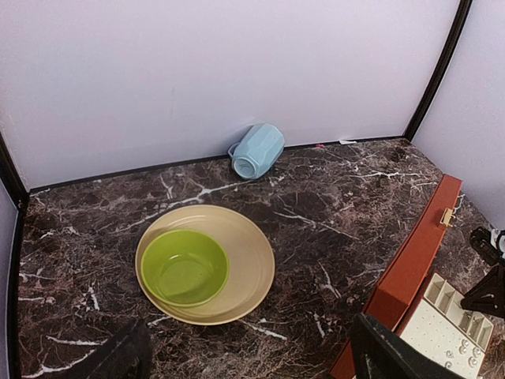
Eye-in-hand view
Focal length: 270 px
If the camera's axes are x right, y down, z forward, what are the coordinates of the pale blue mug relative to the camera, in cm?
(1.7, -6.7, 49.7)

